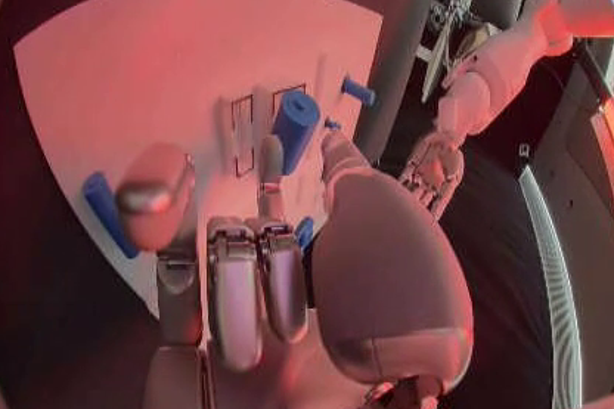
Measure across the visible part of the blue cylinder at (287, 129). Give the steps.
Actual size: about 3.1 cm
Edge pixels: (274, 127), (311, 135)
Apparent size = sqrt((311 - 274)^2 + (135 - 127)^2) = 38 px
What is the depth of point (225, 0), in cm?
9.5
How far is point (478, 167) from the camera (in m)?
1.58
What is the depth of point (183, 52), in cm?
9.2
